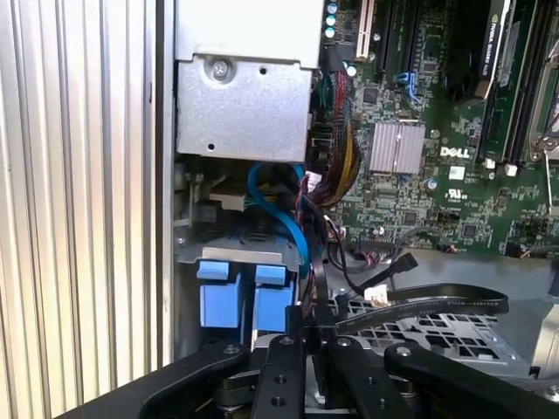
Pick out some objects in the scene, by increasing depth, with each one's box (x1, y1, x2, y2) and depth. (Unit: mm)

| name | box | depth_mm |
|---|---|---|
| black cable | [336, 284, 508, 334] | 181 |
| black cable | [308, 236, 328, 306] | 226 |
| black graphics card | [446, 0, 511, 105] | 231 |
| multicolored wire bundle | [310, 72, 362, 208] | 235 |
| silver heatsink | [369, 123, 425, 175] | 299 |
| green motherboard | [330, 0, 559, 255] | 312 |
| black cable | [390, 226, 452, 260] | 320 |
| black cable | [332, 223, 363, 295] | 327 |
| black cable | [328, 243, 374, 275] | 332 |
| corrugated metal panel | [0, 0, 157, 419] | 361 |

